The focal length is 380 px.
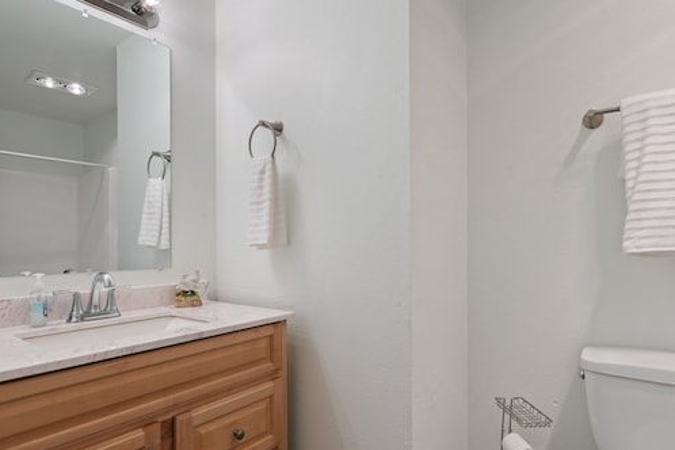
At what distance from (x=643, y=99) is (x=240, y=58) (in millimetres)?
1603

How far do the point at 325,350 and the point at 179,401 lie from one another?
0.52 meters

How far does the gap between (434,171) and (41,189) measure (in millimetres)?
1408

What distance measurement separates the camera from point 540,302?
1399mm

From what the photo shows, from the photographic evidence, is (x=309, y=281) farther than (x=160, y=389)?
Yes

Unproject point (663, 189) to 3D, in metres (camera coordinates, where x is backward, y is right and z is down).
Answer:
(-1.05, 0.96, -0.10)

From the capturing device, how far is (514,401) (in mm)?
1438

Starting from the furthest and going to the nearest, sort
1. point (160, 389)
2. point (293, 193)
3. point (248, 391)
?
point (293, 193)
point (248, 391)
point (160, 389)

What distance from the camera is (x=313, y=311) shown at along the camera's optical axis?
57.5 inches

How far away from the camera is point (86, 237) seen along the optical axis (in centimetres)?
151

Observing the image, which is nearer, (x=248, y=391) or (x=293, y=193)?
(x=248, y=391)

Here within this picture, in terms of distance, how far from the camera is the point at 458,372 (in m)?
1.48

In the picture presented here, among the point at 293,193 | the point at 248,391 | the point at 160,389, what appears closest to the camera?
the point at 160,389

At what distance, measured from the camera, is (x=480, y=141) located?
5.16 ft

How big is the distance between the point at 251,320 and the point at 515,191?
3.68 ft

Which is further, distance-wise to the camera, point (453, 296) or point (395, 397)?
point (453, 296)

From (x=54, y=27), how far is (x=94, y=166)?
50cm

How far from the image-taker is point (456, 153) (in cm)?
151

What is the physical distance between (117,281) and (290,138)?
2.96ft

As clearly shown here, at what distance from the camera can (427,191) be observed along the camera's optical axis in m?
1.30

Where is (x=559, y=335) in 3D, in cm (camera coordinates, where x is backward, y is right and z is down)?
(-135, 83, 42)

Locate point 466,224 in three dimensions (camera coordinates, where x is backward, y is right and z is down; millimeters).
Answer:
(-1587, 560, 0)

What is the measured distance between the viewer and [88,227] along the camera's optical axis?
1522 mm
